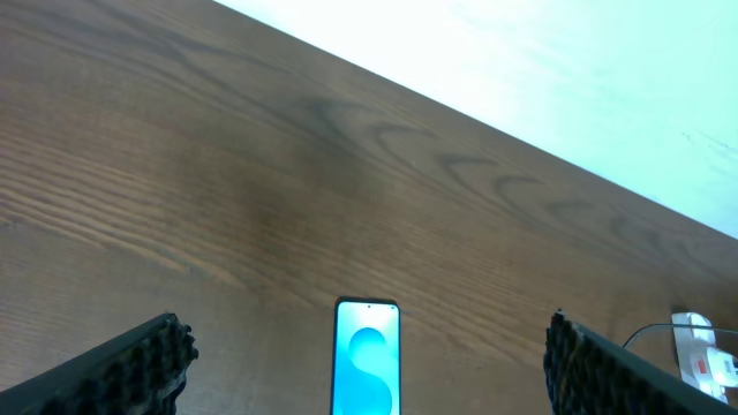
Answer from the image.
The surface at (30, 175) and the surface at (626, 217) sit about 32.7in from each other.
The distance between the camera and the surface at (30, 175) comes out to 13.9in.
The surface at (153, 286) and the surface at (499, 333) are 15.7in apart.
